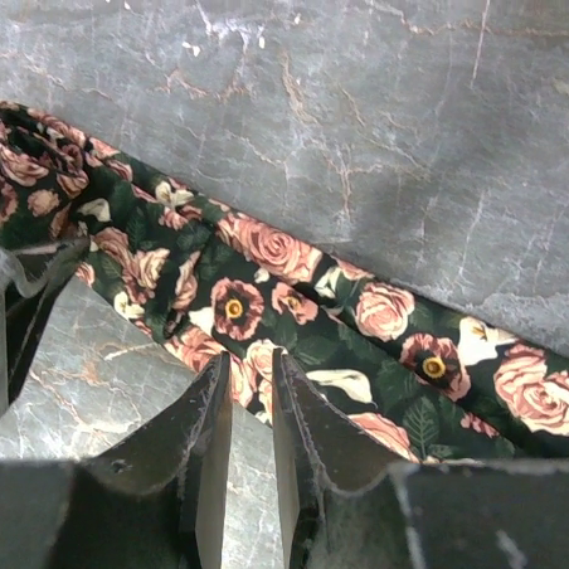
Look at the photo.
**camera to the cloth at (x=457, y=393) distance pls**
170 mm.

**How far across, left or right, is the cloth from the jaws?**
Right 65 mm.

